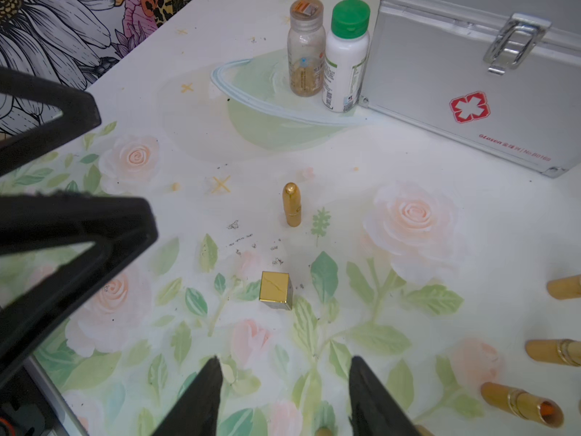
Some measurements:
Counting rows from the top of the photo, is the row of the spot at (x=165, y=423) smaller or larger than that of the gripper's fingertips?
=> Larger
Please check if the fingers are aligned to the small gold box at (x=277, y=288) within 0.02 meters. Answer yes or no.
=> No
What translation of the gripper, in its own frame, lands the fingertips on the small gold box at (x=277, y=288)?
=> Left: 0.007 meters / down: 0.042 meters / forward: 0.095 meters
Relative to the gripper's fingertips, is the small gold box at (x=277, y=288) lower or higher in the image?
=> Higher
